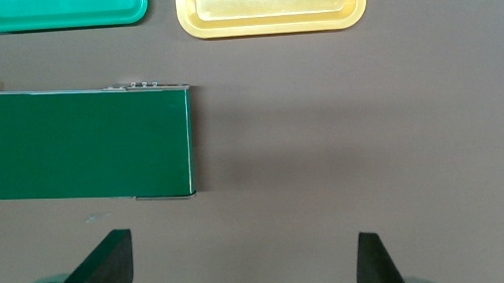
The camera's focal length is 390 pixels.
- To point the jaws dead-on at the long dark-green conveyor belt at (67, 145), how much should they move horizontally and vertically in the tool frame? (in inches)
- 10.6 inches to the left, then 1.6 inches down.
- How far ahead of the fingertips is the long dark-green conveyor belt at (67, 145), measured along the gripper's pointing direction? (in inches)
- Approx. 14.1 inches.
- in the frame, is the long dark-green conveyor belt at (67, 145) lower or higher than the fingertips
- Higher.
